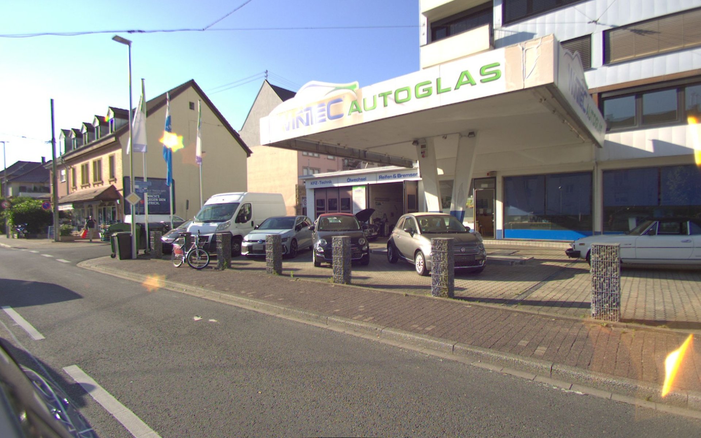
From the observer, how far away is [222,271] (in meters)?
10.4

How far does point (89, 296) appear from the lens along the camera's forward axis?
7.66 meters

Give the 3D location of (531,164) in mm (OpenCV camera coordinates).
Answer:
(7690, -2132, 15049)

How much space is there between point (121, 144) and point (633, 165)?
31.0 m

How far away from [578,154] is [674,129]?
2.79 m

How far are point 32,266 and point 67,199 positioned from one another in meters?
24.6

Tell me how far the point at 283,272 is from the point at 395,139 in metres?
5.98

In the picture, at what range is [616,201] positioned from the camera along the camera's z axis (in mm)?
13851

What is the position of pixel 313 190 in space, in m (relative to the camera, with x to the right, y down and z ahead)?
(-2.17, -1.83, 25.21)

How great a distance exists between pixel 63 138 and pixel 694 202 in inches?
1926

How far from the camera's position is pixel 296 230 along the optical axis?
1312 centimetres

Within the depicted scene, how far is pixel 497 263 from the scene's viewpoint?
34.3ft

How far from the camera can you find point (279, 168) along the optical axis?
4298cm

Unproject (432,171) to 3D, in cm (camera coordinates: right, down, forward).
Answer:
(296, -152, 1229)

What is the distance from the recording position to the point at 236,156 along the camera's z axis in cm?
3510

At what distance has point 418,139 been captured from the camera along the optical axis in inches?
492

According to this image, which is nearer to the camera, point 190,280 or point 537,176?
point 190,280

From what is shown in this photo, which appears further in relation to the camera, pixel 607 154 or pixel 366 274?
pixel 607 154

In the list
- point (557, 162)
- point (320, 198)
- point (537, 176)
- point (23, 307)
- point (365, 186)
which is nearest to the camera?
point (23, 307)

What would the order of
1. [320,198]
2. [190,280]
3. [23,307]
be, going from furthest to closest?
[320,198] → [190,280] → [23,307]

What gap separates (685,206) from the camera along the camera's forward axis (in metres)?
12.6

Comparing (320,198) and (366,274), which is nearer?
(366,274)

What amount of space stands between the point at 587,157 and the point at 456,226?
321 inches
